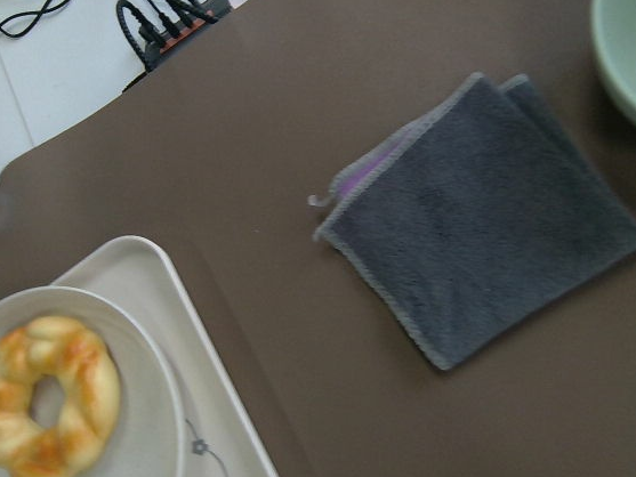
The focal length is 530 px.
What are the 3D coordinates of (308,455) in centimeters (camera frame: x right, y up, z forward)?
(-0.5, -12.4, 30.1)

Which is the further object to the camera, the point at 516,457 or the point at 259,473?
the point at 259,473

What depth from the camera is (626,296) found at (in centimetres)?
26.4

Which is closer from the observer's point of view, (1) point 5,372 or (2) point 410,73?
(2) point 410,73

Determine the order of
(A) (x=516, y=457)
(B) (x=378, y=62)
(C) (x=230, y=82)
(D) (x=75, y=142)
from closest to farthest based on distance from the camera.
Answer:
(A) (x=516, y=457), (B) (x=378, y=62), (C) (x=230, y=82), (D) (x=75, y=142)

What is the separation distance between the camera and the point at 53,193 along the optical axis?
0.397 meters

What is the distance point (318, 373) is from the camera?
30.9 centimetres

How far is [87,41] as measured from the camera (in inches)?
24.20

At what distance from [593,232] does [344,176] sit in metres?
0.141

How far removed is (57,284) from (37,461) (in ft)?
0.382

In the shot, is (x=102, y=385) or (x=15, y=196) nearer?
(x=102, y=385)

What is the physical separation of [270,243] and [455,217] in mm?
114

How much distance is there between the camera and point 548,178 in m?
0.285

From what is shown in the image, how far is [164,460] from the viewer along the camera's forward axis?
330mm

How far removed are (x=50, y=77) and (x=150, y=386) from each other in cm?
44.3

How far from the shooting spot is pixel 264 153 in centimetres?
34.4

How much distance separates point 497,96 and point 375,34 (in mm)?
89

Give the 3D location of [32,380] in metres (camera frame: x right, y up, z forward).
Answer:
(-0.197, -0.098, 0.366)

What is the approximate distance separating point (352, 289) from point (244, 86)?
0.158m

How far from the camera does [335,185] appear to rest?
323 mm

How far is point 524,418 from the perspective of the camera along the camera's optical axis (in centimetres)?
27.0

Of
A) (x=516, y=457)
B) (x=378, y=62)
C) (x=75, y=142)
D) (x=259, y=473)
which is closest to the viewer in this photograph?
(x=516, y=457)

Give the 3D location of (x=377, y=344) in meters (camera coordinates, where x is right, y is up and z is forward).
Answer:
(0.034, -0.060, 0.301)
